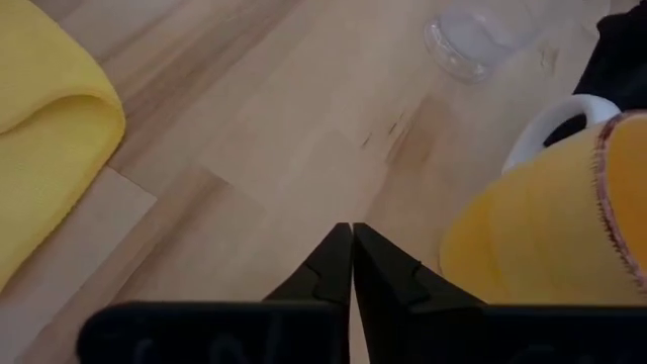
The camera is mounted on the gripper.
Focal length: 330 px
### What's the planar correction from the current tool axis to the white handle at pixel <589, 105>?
Right by 13.0 cm, up by 3.7 cm

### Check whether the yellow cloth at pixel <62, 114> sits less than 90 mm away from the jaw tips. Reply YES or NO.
NO

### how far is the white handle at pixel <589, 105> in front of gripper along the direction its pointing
8.0 cm

